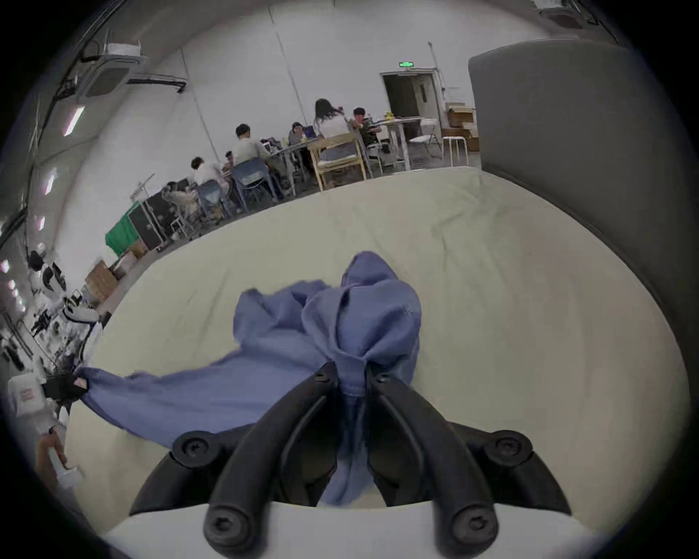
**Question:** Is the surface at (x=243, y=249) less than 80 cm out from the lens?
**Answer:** Yes.

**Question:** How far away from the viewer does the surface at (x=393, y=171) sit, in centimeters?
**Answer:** It's roughly 282.3 cm from the lens.

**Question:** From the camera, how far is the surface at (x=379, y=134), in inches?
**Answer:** I'd say 127.4 in.

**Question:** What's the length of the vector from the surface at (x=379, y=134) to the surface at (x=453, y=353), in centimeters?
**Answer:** Approximately 415.3 cm.

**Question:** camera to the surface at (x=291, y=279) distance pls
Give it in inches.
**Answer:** It's about 15.6 in away.

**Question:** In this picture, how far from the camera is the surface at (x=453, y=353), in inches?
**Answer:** The surface at (x=453, y=353) sits about 8.3 in away.

